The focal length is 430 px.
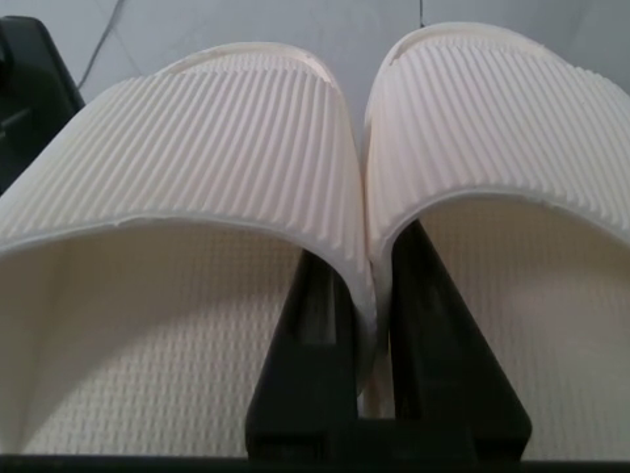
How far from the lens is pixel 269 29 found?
33.65 inches

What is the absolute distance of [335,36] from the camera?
812 millimetres

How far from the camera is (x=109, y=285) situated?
12.5 cm

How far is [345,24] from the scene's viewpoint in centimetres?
81.2
